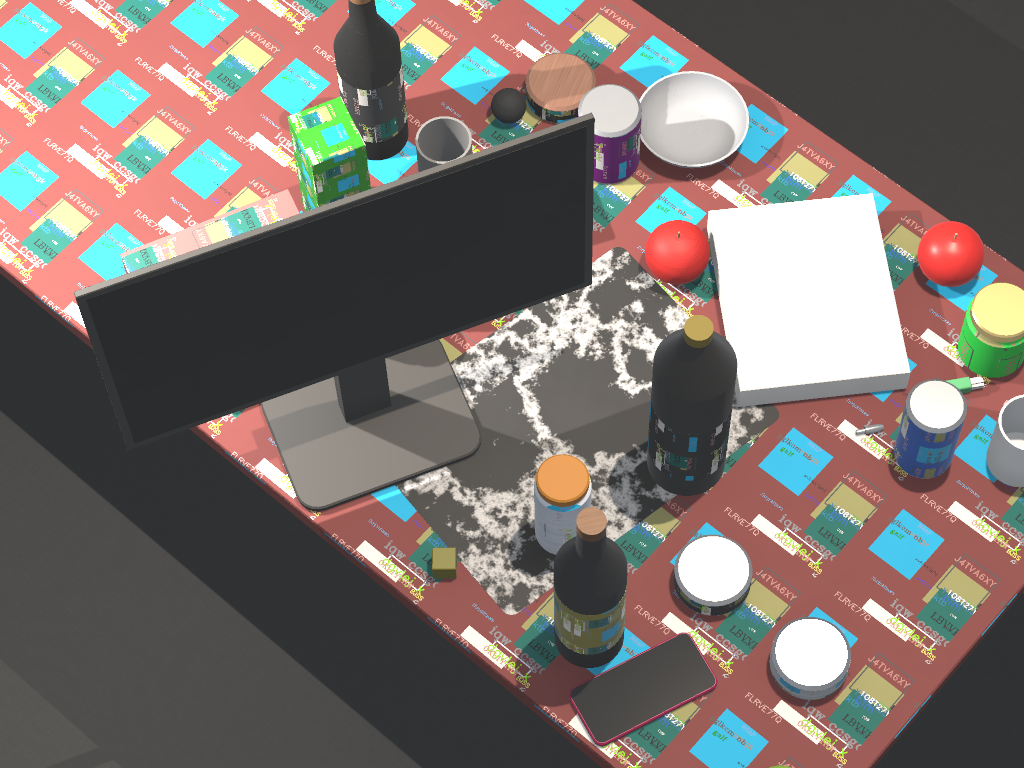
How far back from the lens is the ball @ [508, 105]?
3.06m
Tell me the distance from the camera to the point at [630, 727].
2.72m
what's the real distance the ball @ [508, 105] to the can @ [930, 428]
0.67m
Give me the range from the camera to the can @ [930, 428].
2.76m
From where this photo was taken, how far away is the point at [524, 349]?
2.95m
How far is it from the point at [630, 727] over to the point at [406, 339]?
0.48m
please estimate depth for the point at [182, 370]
2.63m
